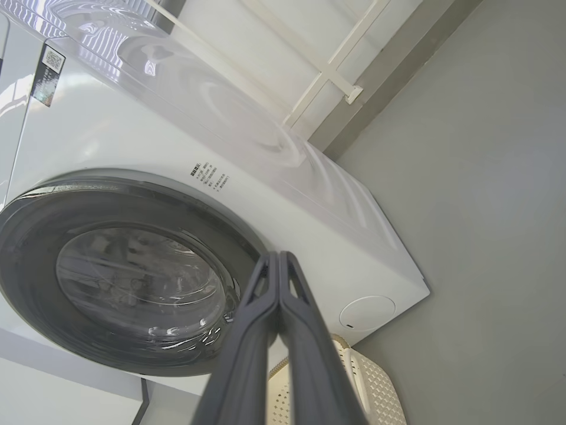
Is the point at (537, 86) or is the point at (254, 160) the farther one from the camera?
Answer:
the point at (537, 86)
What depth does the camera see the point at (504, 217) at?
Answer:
49.5cm
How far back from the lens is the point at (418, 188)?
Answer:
70.1cm
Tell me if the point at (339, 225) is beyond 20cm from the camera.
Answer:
yes
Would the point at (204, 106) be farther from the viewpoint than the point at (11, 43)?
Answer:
yes
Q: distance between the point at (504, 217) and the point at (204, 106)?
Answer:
51.8cm
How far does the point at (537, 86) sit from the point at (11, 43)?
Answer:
82.8cm
